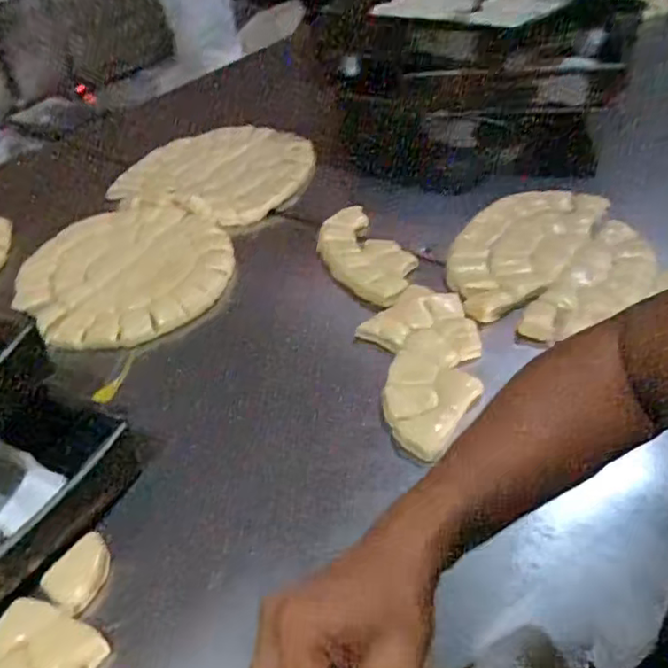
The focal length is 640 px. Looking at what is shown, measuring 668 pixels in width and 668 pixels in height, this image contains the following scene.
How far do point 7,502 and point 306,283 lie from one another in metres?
0.41

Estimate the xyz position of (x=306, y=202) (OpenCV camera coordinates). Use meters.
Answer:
(-0.045, -0.213, 1.037)

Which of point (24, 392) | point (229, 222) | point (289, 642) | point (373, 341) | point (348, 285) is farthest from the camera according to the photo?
point (229, 222)

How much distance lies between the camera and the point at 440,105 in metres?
0.85

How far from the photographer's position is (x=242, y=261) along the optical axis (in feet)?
2.84

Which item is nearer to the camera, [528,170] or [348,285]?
[348,285]

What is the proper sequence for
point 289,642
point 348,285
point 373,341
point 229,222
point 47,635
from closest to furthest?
1. point 289,642
2. point 47,635
3. point 373,341
4. point 348,285
5. point 229,222

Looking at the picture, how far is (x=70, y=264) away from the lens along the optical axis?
0.88 meters

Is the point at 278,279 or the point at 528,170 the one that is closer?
the point at 278,279

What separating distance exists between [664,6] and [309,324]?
1.20 meters

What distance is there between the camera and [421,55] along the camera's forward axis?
744mm

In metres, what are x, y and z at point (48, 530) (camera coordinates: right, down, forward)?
(-0.247, 0.169, 0.553)

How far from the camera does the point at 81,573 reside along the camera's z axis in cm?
54.4

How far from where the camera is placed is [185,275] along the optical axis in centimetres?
84.5

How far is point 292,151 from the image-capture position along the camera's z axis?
1113 millimetres

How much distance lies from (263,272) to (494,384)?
35.0cm

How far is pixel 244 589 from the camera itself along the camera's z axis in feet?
1.73

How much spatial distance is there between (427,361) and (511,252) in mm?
233

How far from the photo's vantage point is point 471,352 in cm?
70.6

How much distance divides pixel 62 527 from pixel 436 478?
367 millimetres

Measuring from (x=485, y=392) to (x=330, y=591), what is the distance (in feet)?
1.30

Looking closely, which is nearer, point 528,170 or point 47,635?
point 47,635

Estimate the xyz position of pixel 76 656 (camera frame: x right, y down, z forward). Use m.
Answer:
(-0.196, 0.245, 0.487)
